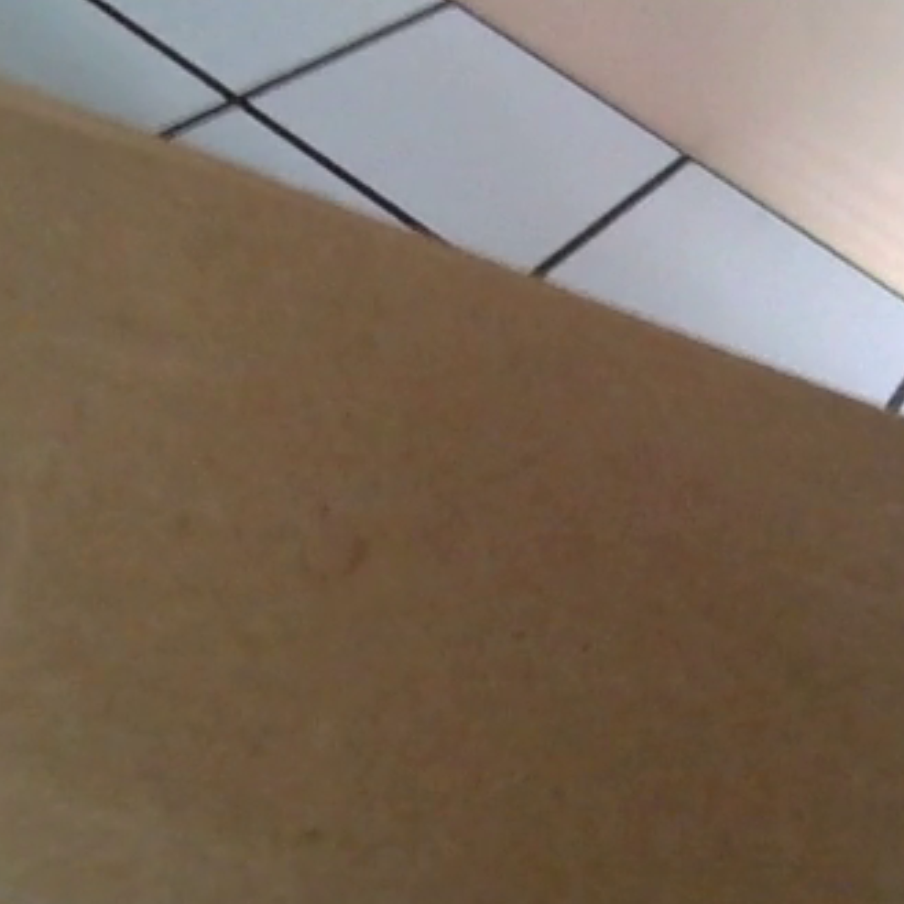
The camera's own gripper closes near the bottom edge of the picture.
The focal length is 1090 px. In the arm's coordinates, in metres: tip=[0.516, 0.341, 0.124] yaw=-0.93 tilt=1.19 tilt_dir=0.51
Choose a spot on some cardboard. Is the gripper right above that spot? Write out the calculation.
Cardboard: at (237, 581)
Spot straight below the gripper: (611, 898)
Offset right in the image ≈ -0.033 m
Offset up in the image ≈ 0.000 m
Image right, in the arm's axes = (cos(yaw), sin(yaw)) = (cos(-0.93), sin(-0.93)) = (0.598, -0.802)
Image up, in the arm's axes = (-sin(yaw), cos(yaw)) = (0.802, 0.598)
Move = offset right * image right + offset up * image up = -0.033 * (0.598, -0.802) + 0.000 * (0.802, 0.598) = (-0.020, 0.026) m
New position = tip + move = (0.516, 0.341) + (-0.020, 0.026) = (0.496, 0.367) m
Distance to move = sqrt((-0.020)^2 + 0.026^2) = 0.033 m
Lined up (within 0.02 m)? 0.033 >= 0.02, so no
